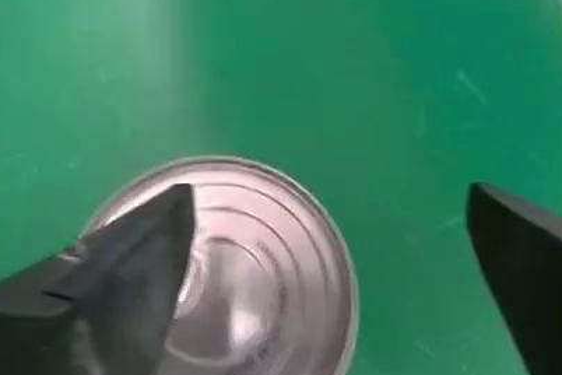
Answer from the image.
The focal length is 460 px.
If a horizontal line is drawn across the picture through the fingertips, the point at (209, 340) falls below it.
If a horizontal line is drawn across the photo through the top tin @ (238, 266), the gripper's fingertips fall above it.
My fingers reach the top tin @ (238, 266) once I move 1.3 in to the left, 1.9 in down and 1.6 in forward.
